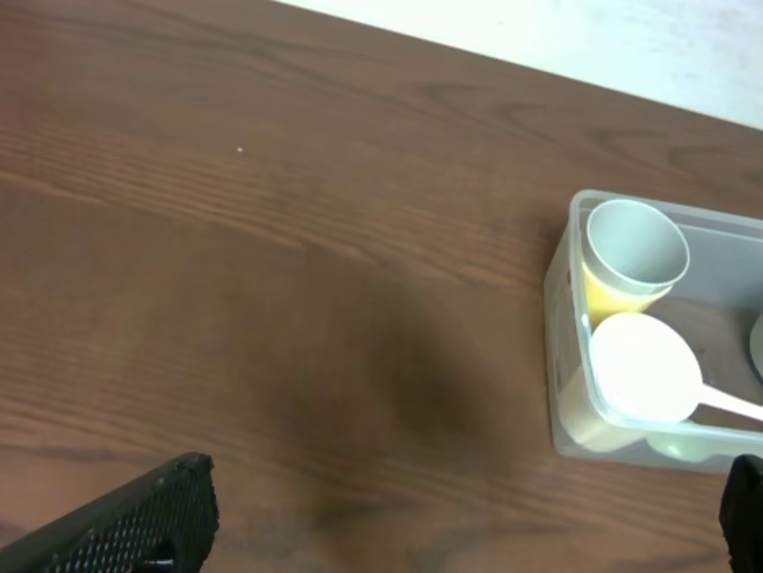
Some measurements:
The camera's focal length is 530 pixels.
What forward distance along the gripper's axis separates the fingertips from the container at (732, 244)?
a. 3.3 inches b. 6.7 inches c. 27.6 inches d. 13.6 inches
d
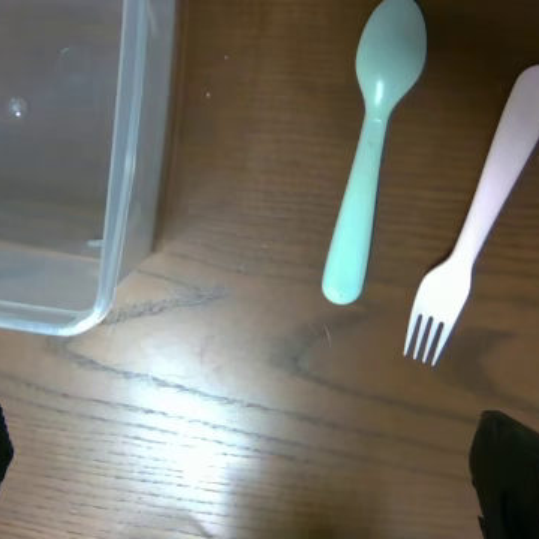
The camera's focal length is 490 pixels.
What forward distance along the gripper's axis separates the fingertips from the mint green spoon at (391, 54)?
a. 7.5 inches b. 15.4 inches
a
